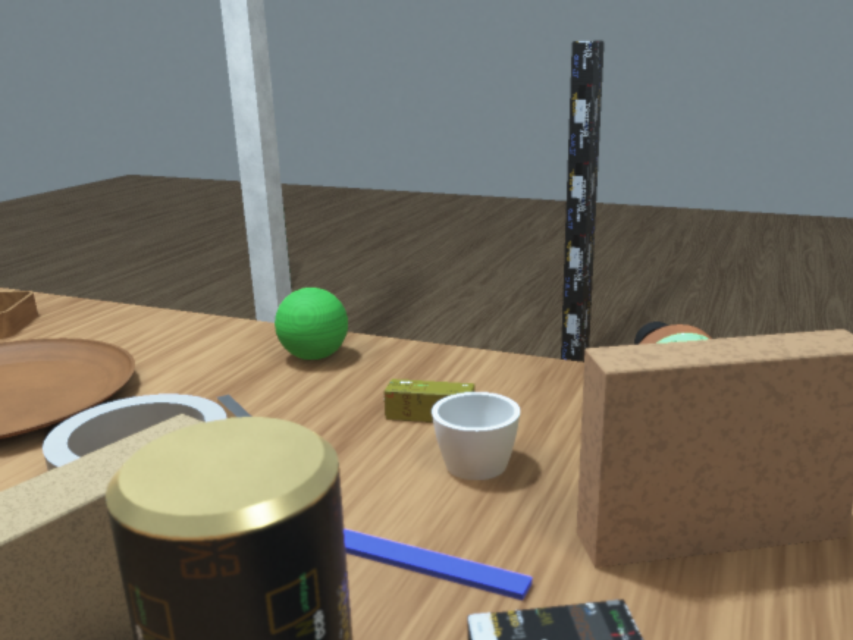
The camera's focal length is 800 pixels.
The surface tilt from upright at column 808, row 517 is 0 deg.
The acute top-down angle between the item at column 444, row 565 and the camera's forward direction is 63 deg.
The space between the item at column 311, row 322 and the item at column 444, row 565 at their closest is 20.1 cm.
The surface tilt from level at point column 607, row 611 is 0 deg.
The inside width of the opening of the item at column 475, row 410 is 4.5 cm.
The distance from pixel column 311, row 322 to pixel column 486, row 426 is 18.4 cm.
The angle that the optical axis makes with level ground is 19 deg.
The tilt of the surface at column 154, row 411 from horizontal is 90 deg.
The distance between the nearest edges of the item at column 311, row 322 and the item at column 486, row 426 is 16.2 cm.
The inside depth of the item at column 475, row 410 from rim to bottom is 3.1 cm.
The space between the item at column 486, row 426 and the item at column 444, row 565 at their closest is 7.1 cm.
